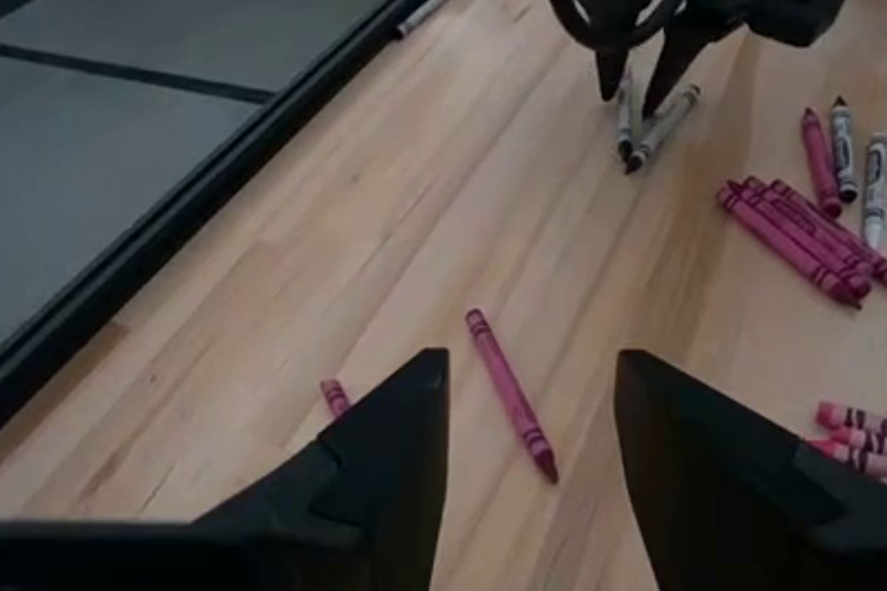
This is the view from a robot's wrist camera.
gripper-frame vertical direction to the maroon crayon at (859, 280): down
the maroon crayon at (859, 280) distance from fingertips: 263 millimeters
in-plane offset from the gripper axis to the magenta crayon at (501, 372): right by 1 millimeter, down by 94 millimeters
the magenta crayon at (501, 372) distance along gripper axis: 175 millimeters
